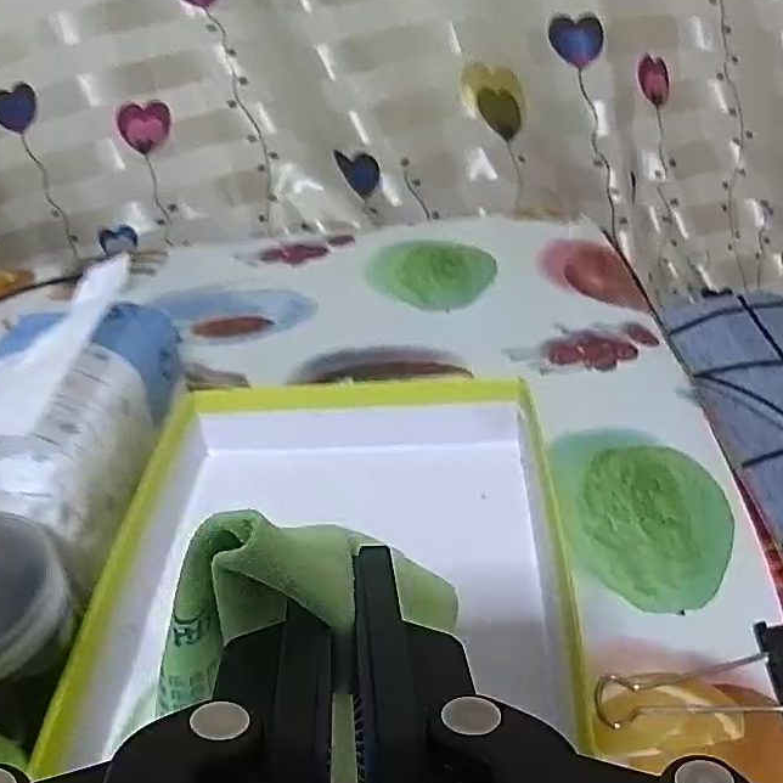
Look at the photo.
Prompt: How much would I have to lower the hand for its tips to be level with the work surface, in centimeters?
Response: Roughly 11.2 cm.

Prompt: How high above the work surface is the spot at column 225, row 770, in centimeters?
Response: Roughly 14.1 cm.

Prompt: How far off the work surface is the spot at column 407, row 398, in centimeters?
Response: Roughly 2.6 cm.

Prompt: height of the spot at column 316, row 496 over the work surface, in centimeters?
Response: Roughly 0.0 cm.

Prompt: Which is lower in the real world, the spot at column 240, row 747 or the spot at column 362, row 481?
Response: The spot at column 362, row 481.

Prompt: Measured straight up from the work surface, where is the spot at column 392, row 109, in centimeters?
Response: Roughly 5.9 cm.

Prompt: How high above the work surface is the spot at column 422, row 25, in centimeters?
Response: Roughly 13.2 cm.

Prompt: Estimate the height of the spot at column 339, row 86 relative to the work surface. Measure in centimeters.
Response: Roughly 8.6 cm.

